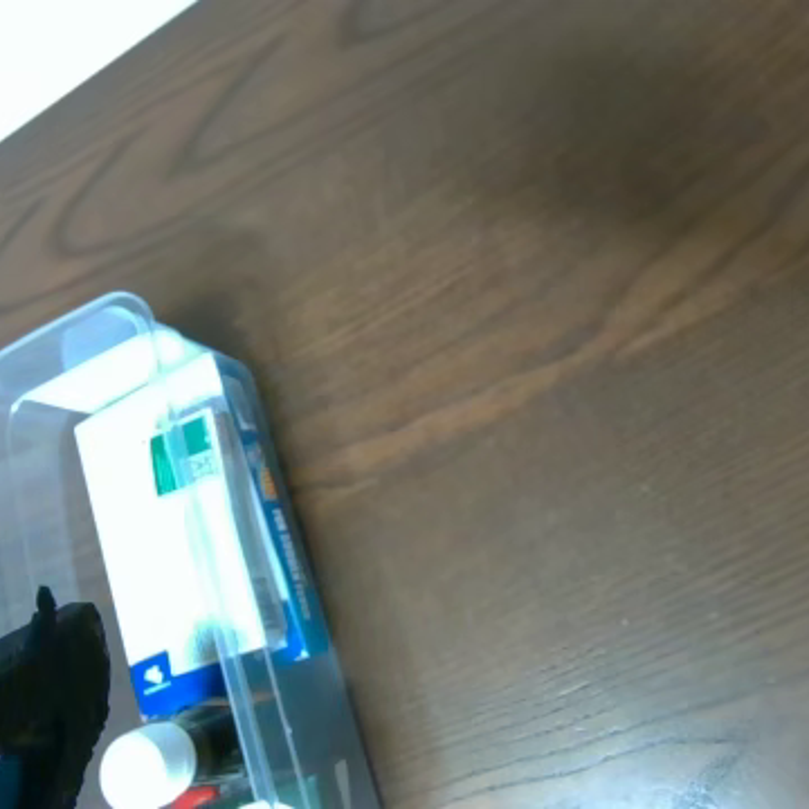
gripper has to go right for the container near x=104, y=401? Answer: No.
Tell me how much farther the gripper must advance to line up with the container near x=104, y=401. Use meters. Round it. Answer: Around 0.30m.
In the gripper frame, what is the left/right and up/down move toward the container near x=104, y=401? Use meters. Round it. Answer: Left by 0.20m; down by 0.10m.
